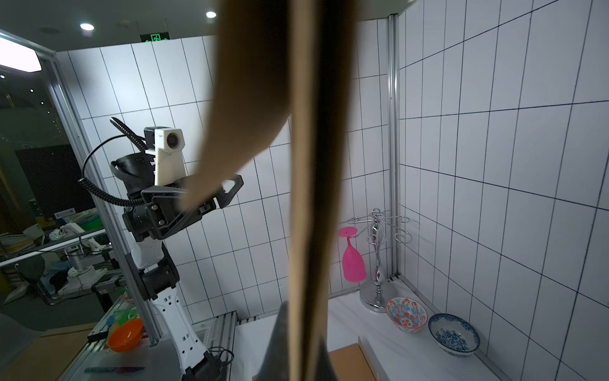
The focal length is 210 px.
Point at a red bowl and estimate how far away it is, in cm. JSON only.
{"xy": [407, 315], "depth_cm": 72.4}
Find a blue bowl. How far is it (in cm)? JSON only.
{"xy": [453, 332], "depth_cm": 64.2}
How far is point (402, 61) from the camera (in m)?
0.73
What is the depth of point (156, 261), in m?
0.50
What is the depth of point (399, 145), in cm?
81.8
